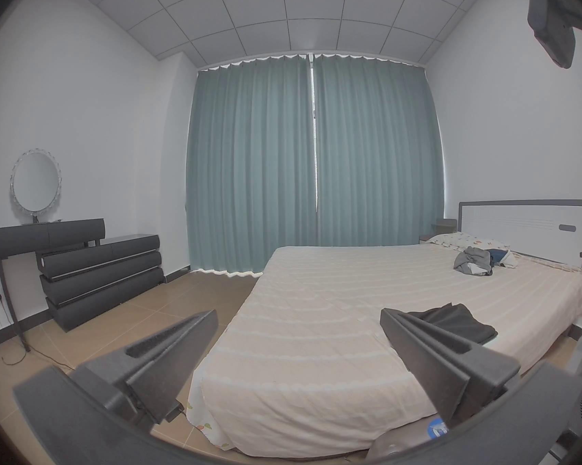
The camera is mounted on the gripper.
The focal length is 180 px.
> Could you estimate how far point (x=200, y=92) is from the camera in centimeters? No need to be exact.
193cm.
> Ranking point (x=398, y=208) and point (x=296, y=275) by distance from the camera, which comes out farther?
Point (x=398, y=208).
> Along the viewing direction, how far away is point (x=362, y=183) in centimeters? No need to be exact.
189cm.
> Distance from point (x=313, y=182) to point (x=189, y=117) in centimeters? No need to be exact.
193cm.
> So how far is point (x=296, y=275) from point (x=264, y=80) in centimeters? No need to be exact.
240cm.
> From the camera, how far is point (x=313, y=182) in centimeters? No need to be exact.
195cm.
